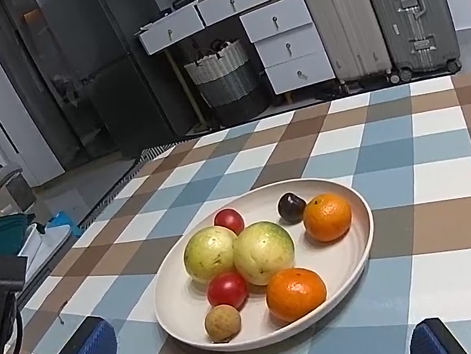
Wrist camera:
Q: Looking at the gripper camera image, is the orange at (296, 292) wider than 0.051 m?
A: No.
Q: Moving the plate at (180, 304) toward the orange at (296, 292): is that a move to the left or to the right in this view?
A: Right.
